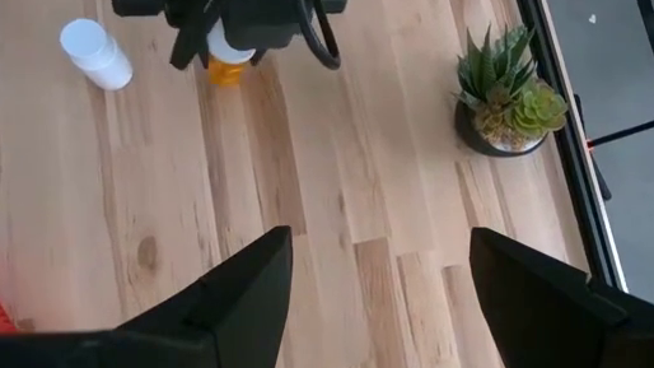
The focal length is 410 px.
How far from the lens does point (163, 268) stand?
0.404 m

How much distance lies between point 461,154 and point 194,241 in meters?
0.303

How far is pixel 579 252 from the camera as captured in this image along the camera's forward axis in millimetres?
473

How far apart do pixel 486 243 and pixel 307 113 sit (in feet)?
1.219

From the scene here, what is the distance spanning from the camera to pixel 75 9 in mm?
429

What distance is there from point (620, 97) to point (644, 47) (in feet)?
0.900

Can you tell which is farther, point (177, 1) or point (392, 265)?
point (392, 265)

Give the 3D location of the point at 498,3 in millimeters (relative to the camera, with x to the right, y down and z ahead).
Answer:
(219, -231, 510)

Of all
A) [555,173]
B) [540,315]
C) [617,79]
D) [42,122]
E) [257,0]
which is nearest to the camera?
[540,315]

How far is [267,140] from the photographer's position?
438 mm

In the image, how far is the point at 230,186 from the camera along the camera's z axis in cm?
42.5

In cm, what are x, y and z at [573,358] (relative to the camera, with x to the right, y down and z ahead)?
(4.0, 2.8, 6.5)

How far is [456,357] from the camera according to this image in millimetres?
432

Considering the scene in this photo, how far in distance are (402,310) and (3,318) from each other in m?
0.360

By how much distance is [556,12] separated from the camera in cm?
156.1

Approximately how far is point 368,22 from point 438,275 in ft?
0.979

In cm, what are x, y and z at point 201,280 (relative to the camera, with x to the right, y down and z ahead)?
(-2.3, 1.7, 7.7)

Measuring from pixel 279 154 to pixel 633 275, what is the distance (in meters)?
1.549

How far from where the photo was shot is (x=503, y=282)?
0.086 meters

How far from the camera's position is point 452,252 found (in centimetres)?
44.9

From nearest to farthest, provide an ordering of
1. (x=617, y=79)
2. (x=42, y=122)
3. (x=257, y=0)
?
1. (x=257, y=0)
2. (x=42, y=122)
3. (x=617, y=79)

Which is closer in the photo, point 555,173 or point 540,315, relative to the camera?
point 540,315

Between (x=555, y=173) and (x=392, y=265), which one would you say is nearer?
(x=392, y=265)
